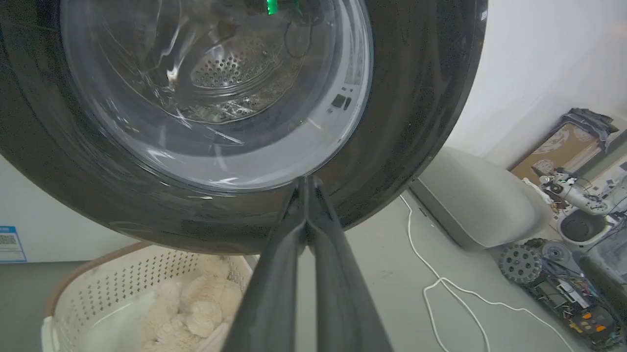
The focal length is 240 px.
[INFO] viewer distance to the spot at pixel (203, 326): 36.2 centimetres
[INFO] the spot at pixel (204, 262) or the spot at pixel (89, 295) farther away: the spot at pixel (204, 262)
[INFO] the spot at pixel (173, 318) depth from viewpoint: 36.8 centimetres
